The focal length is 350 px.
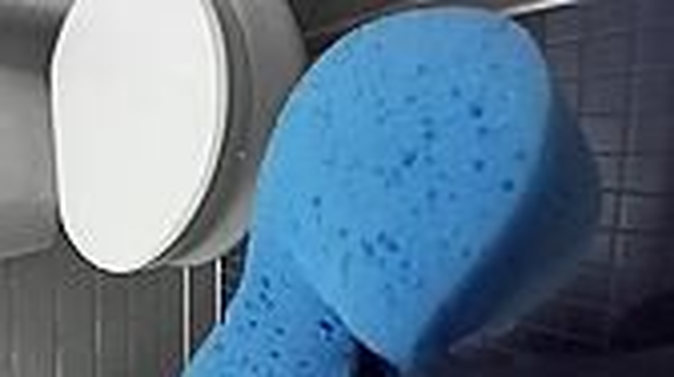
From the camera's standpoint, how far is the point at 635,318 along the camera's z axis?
447mm

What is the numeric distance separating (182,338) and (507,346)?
0.896 meters

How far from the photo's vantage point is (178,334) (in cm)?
103.4

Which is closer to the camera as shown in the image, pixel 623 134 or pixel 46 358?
pixel 623 134

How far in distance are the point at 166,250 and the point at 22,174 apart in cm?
43.6

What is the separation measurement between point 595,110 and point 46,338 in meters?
1.136

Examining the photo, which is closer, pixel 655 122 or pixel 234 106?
pixel 234 106

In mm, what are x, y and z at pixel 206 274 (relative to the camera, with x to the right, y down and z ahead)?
(-374, 257, 1084)

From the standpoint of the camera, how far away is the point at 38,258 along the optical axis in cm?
76.1

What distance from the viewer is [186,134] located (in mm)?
285

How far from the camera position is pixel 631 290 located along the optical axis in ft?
1.472

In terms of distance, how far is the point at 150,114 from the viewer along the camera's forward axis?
0.324 meters

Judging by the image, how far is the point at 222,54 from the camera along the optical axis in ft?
0.850

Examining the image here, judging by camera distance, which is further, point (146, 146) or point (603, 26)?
point (603, 26)

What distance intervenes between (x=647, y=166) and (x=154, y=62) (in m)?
0.575

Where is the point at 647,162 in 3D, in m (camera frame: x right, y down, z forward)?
(0.400, -0.037, 0.434)

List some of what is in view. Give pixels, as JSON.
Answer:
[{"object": "sponge", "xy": [423, 190]}]

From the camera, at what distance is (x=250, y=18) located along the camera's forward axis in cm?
27.6
